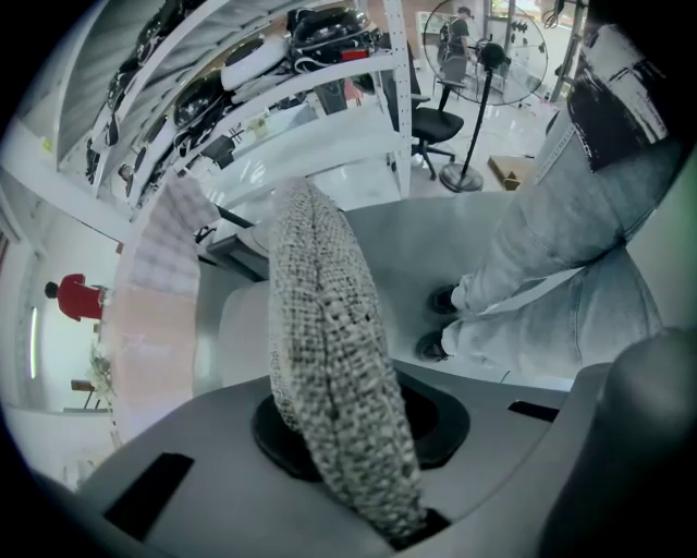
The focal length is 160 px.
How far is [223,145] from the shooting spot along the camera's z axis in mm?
1285

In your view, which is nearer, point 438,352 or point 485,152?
point 438,352

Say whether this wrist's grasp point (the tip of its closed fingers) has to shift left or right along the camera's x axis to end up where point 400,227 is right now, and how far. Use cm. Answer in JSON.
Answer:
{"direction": "right", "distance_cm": 25.3}

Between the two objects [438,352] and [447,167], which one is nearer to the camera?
[438,352]

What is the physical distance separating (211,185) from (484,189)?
2.288 metres

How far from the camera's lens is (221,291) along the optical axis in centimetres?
109.4

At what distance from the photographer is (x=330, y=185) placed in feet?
4.092

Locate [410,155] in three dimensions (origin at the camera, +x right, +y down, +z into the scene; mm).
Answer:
(267, -578, 651)

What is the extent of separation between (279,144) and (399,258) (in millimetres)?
1079

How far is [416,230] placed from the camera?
2.801 feet

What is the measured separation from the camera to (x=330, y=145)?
0.705 meters

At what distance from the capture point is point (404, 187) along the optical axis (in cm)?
84.8

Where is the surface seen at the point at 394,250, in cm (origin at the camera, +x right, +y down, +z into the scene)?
(21.8, -14.5, 84.6)

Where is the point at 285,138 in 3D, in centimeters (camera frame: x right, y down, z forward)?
(-45.6, -93.9, 87.4)

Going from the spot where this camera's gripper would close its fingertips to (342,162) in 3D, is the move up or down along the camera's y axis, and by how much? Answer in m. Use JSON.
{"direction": "up", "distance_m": 0.591}

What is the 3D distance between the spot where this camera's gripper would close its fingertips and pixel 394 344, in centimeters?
67.5

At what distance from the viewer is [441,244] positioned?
0.804 metres

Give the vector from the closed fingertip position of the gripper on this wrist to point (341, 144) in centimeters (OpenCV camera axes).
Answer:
(-6.7, -71.5, 57.7)

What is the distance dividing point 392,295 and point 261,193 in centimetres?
86.9

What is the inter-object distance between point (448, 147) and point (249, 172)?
187.1cm

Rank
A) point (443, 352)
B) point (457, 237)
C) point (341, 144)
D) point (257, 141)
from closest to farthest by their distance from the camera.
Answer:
1. point (443, 352)
2. point (341, 144)
3. point (457, 237)
4. point (257, 141)

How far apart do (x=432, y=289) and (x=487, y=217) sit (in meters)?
0.589

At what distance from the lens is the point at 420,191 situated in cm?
124.2

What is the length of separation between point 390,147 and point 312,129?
605 millimetres

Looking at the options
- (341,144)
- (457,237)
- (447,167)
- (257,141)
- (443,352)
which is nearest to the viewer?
(443,352)

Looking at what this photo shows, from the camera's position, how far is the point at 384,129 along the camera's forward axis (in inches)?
25.75

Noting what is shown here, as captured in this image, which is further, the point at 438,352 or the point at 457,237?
the point at 457,237
